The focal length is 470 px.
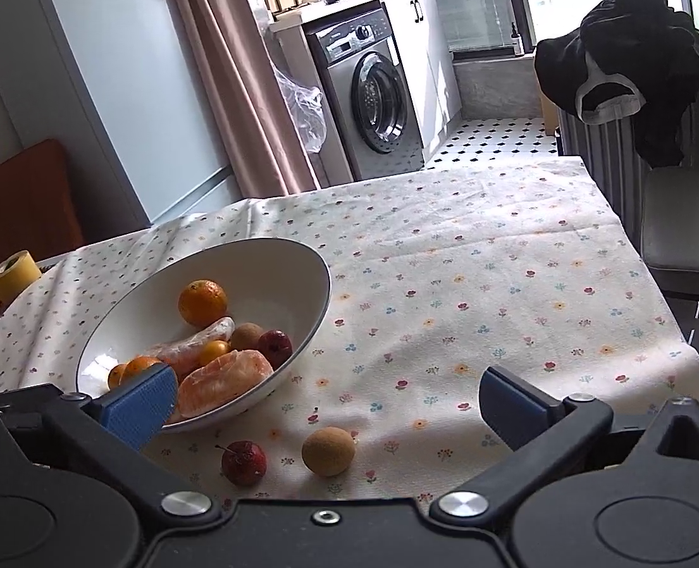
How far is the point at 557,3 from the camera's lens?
81.97 inches

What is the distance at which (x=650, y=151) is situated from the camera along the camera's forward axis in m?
0.922

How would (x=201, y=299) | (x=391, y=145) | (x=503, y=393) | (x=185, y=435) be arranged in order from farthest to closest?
(x=391, y=145)
(x=201, y=299)
(x=185, y=435)
(x=503, y=393)

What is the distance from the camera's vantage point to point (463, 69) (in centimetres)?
249.2

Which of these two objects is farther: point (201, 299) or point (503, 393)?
point (201, 299)

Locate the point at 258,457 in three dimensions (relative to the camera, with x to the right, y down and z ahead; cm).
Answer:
(-4.8, 9.4, 24.0)

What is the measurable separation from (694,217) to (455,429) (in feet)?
2.783

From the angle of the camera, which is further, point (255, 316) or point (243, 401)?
point (255, 316)

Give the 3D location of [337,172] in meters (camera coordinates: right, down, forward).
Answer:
(-0.043, -0.410, 1.705)

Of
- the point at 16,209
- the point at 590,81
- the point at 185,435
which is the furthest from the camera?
the point at 16,209

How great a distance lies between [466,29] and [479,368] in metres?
2.747

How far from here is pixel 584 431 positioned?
0.076 m

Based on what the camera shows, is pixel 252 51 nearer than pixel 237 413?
No

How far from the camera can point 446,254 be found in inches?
14.48

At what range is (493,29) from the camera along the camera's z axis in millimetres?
2363

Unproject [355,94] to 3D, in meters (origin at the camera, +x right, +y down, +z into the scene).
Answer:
(0.027, -0.721, 1.703)

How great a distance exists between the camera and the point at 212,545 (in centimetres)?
5.0

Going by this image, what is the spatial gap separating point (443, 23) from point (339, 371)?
273.1 centimetres

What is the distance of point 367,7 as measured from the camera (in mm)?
1739

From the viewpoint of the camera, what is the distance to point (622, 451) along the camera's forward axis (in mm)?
77

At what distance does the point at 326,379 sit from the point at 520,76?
2.532 metres

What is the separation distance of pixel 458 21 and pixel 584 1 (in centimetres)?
77.7

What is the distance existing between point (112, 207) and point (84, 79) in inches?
13.50
